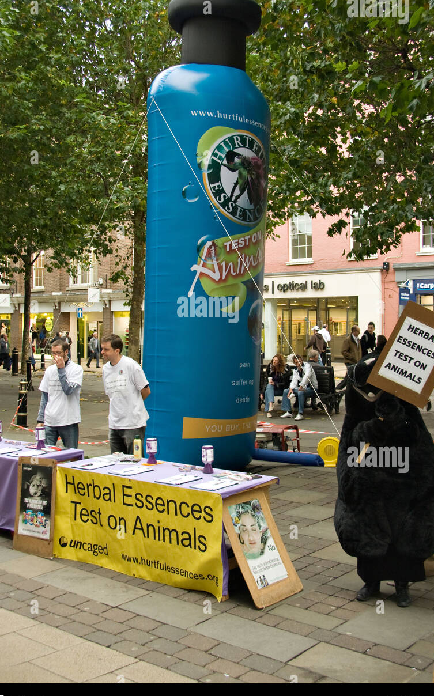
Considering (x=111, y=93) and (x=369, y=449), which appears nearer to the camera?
(x=369, y=449)

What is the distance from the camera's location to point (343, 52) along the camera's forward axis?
31.9ft

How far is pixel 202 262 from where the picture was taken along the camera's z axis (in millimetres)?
8058

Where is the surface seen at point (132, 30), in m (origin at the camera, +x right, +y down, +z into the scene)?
(-2.09, -7.82, 16.61)

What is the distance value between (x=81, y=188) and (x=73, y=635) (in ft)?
42.9

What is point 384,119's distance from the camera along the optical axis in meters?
10.4

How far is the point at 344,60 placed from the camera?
32.8 ft

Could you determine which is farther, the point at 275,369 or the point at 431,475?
the point at 275,369

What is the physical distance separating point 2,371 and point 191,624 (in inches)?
1139

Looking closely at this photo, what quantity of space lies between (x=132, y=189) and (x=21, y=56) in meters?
4.26

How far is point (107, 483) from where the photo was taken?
5687 mm

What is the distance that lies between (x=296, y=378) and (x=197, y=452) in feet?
23.2

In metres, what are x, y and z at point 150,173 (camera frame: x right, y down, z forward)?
(-0.84, -2.21, 8.55)

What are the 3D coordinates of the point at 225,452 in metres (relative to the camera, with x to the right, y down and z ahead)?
(0.11, 1.28, 8.37)

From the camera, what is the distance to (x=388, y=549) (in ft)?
16.1

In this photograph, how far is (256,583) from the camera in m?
4.94

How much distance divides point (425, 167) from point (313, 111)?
7.58 ft

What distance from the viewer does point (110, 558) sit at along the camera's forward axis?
5731 mm

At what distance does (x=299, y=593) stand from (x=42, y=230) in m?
14.1

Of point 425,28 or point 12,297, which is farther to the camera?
point 12,297

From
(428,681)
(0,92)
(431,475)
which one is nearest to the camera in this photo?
(428,681)

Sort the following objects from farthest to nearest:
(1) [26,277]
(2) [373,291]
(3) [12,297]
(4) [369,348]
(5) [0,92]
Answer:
(3) [12,297] → (2) [373,291] → (1) [26,277] → (4) [369,348] → (5) [0,92]

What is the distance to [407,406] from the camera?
16.3 feet
